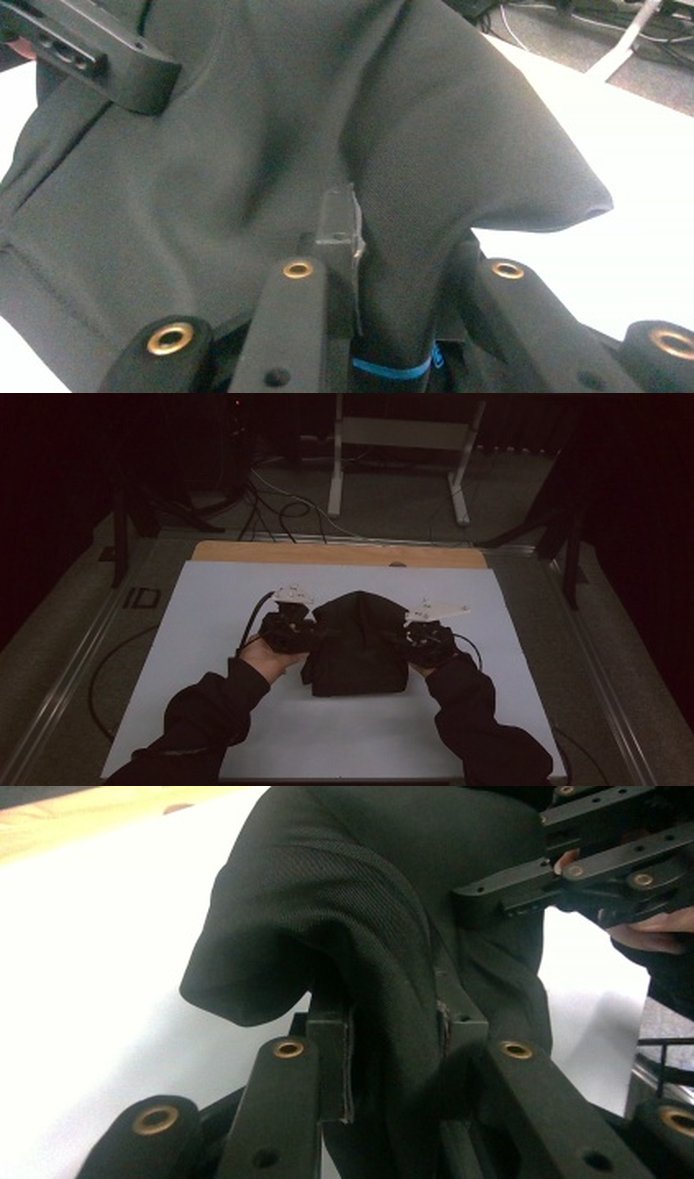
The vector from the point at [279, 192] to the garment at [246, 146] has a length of 27 millimetres.
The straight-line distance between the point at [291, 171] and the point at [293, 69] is 45 millimetres.
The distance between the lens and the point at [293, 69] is 157 millimetres.
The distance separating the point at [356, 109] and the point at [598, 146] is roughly 275 millimetres.
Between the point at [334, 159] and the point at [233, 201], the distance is 51 millimetres.
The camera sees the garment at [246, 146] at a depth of 163 millimetres.
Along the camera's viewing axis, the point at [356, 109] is 144 millimetres out.
